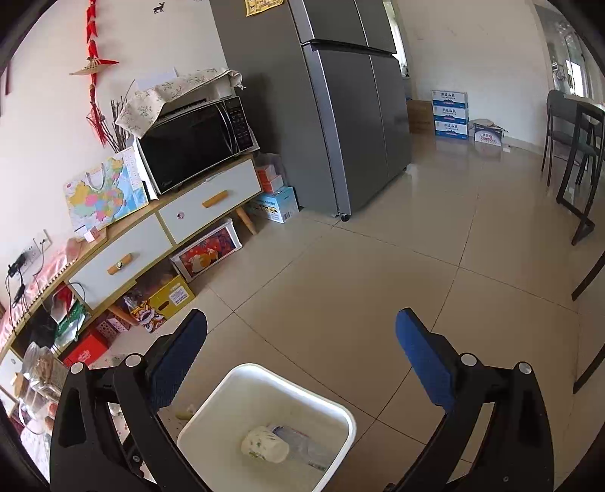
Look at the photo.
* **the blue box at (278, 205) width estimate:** 16.0 centimetres.
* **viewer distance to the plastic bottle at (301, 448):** 37.2 centimetres.
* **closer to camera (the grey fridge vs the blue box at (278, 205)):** The grey fridge.
